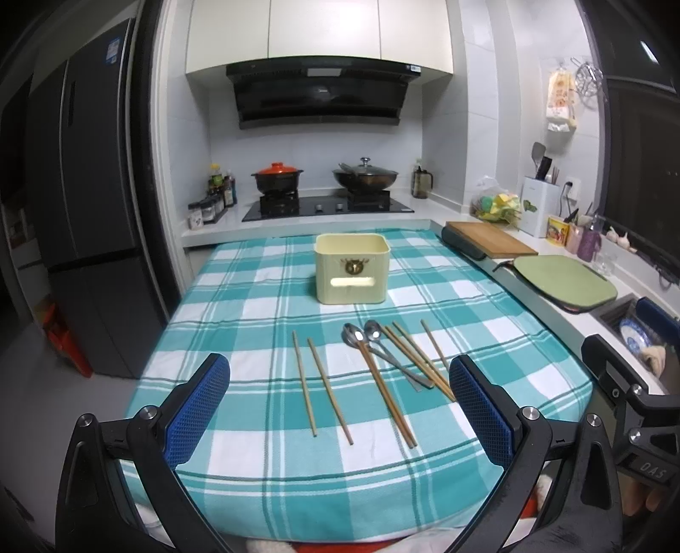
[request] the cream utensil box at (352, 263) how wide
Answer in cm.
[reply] 15.3cm
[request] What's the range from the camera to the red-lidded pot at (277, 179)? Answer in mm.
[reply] 1092mm
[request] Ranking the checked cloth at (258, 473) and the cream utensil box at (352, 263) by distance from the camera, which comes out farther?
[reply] the cream utensil box
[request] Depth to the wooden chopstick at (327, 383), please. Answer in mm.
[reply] 393mm
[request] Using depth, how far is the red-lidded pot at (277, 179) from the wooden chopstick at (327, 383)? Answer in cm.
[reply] 96.6cm
